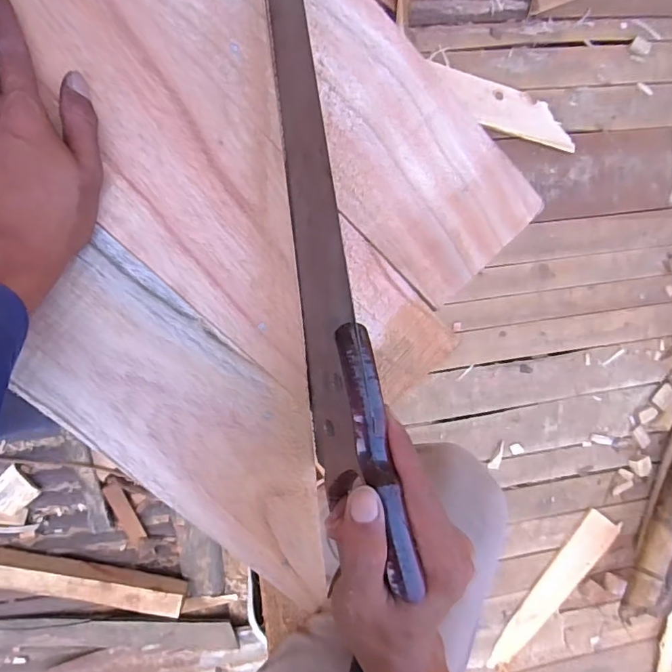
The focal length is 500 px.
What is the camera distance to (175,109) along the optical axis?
1.061 ft

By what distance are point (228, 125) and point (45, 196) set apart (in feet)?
0.411

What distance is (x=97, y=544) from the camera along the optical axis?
1515 millimetres

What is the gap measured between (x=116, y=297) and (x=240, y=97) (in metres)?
0.157

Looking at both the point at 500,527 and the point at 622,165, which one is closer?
the point at 500,527

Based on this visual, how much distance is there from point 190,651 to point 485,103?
177.2cm

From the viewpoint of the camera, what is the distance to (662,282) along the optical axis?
136.7 cm

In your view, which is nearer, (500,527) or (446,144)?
(446,144)

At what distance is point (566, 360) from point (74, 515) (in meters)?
1.498

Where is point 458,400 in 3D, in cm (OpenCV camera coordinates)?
(30.0, 16.2, 125.7)

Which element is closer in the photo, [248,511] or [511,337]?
[248,511]

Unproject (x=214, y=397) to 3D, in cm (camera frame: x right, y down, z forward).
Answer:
(-8.6, 4.4, 34.5)

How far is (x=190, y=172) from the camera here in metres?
0.329

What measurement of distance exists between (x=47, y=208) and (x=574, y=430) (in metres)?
1.360

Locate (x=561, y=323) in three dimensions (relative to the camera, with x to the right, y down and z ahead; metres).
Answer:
(0.569, -0.030, 1.317)

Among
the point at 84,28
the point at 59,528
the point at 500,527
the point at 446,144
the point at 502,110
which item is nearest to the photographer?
the point at 84,28

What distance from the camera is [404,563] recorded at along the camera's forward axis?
24.8 centimetres

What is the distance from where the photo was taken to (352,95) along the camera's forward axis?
1.177ft

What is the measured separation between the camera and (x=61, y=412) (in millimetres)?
319

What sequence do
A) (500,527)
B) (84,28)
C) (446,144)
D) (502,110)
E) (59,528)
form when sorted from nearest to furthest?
(84,28) → (446,144) → (500,527) → (502,110) → (59,528)

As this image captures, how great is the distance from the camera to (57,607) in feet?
4.802

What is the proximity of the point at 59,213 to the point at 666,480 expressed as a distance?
59.15 inches

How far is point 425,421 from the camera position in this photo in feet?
4.060
